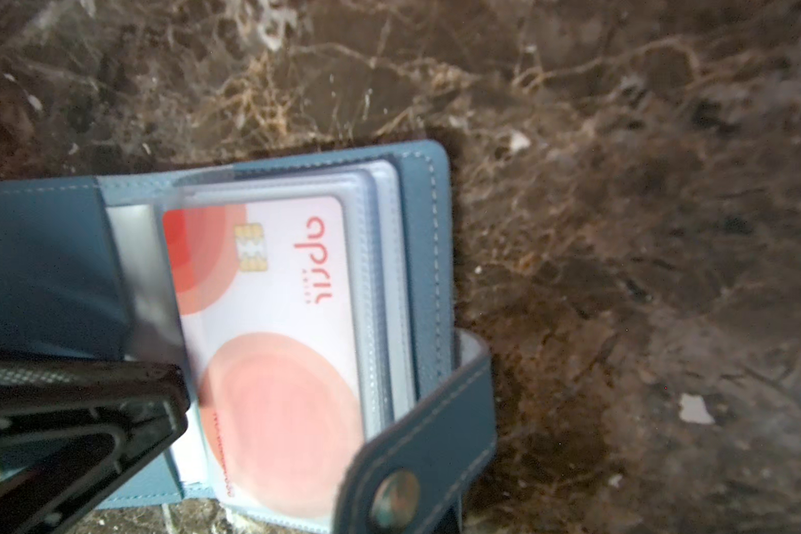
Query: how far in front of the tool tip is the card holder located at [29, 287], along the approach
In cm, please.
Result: That'd be 3 cm.
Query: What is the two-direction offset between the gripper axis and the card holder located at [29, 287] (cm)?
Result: 11 cm left and 4 cm up to line up with the card holder located at [29, 287].
